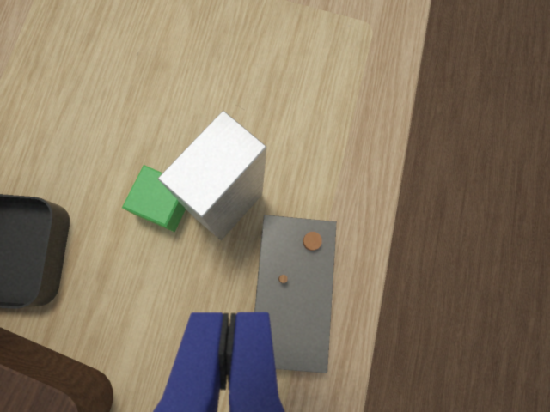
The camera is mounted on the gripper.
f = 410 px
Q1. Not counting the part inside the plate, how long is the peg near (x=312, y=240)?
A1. about 0.007 m

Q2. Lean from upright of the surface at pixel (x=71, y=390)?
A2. about 0 degrees

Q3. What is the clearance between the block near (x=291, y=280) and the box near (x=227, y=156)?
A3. about 0.016 m

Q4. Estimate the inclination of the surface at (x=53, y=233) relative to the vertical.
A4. about 2 degrees

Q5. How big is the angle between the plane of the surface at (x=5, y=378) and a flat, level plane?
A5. about 0 degrees

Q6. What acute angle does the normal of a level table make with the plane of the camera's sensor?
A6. about 79 degrees

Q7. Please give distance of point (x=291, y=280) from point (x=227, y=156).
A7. about 0.109 m

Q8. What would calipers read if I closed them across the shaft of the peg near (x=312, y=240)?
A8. about 0.013 m

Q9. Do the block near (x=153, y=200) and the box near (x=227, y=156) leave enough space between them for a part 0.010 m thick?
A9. no

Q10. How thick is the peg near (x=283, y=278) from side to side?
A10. about 0.005 m

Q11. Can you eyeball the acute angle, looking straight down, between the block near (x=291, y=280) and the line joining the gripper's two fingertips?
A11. about 85 degrees

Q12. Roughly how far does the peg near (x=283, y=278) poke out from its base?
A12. about 0.012 m

